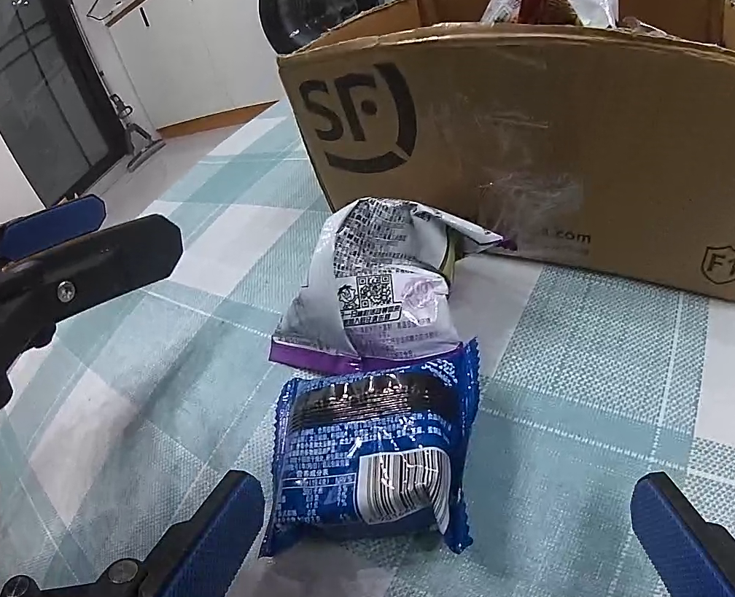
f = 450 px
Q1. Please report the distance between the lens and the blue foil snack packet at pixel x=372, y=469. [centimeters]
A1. 12.5 centimeters

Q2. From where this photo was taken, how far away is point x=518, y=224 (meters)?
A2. 0.194 meters

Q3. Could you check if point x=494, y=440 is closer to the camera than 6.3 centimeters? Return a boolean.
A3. False

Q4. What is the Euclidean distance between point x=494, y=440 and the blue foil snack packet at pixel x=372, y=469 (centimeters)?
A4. 5.2 centimeters

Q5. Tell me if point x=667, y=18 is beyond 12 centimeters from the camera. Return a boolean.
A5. True

